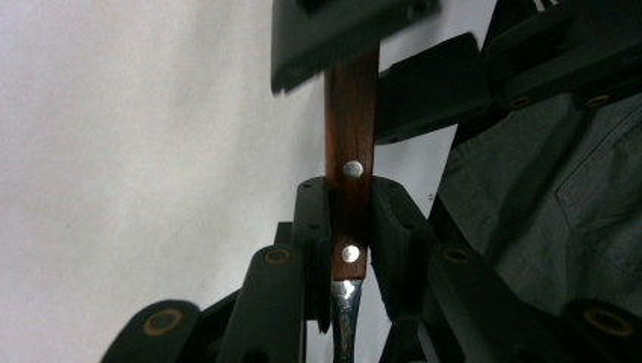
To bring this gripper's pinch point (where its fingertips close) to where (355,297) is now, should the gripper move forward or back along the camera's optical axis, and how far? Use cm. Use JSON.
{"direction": "back", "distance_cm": 1.7}

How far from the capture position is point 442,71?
3.78 inches

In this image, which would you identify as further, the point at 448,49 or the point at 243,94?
the point at 243,94

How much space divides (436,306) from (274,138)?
0.09m

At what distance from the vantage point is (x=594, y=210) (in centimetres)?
19.6

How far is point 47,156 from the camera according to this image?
0.12 m

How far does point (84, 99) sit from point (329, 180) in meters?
0.10

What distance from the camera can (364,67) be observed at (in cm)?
8.0

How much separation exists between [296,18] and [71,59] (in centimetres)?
10.1

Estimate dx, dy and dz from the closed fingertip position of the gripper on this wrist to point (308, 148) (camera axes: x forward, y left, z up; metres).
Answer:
(0.025, 0.015, 0.021)

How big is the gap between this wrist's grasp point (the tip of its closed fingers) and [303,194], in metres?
0.03

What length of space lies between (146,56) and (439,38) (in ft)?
0.39

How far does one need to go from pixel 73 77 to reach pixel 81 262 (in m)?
0.07

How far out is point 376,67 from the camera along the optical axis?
0.08 meters

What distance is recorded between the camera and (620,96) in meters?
0.09

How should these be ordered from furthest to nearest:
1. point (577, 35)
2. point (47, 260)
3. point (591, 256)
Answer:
1. point (591, 256)
2. point (47, 260)
3. point (577, 35)

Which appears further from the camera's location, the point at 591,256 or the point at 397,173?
the point at 591,256

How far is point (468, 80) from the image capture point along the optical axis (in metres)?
0.09

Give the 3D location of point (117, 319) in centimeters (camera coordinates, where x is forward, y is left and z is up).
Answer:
(13.5, 8.4, -5.7)

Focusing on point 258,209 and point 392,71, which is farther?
point 258,209

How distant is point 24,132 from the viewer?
0.12 meters

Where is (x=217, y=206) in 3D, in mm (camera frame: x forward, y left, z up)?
(135, 43, -10)

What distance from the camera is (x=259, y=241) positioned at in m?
0.14

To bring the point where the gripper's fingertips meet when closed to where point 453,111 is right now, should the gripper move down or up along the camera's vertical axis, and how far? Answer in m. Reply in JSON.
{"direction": "up", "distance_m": 0.028}

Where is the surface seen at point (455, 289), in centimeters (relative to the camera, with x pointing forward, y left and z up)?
(5.5, -2.2, -1.8)

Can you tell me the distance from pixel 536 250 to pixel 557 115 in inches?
3.37

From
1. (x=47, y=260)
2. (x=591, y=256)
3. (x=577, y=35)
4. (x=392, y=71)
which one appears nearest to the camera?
(x=577, y=35)
